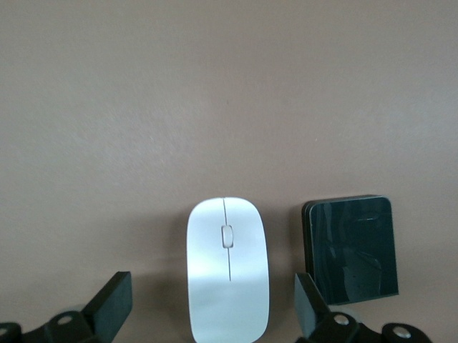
In standard pixel coordinates, does the black phone at (x=351, y=246) have a smaller x-coordinate than the white mouse at (x=227, y=269)?
Answer:
No.
If the black phone at (x=351, y=246) were in the middle of the frame, which direction, right or left, would the camera turn to put the white mouse at (x=227, y=269) there instead?
Answer:
Left.
